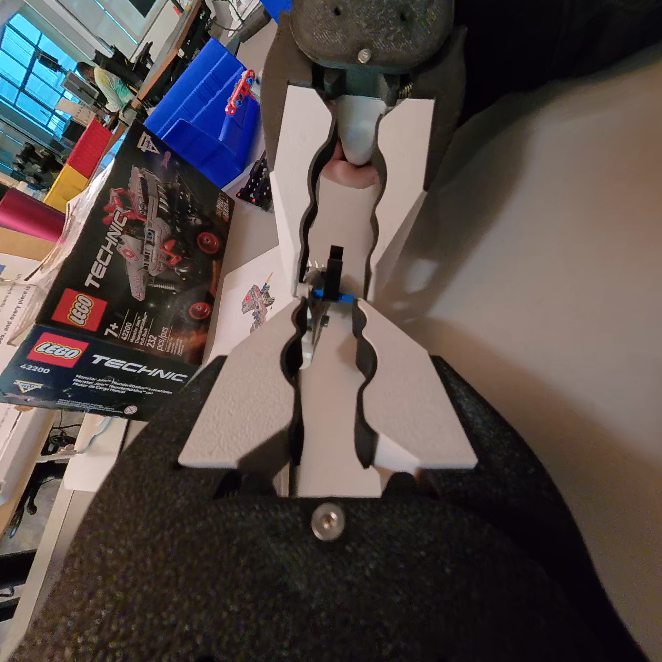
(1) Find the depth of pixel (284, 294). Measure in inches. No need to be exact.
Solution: ~11 in
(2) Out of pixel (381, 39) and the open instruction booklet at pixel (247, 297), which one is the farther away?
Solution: The open instruction booklet at pixel (247, 297)
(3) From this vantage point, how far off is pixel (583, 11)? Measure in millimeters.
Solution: ~156 mm
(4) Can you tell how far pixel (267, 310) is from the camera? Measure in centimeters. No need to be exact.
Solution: ~28 cm
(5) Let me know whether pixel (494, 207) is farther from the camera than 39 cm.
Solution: No
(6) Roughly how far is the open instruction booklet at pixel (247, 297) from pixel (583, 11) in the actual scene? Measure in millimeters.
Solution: ~317 mm
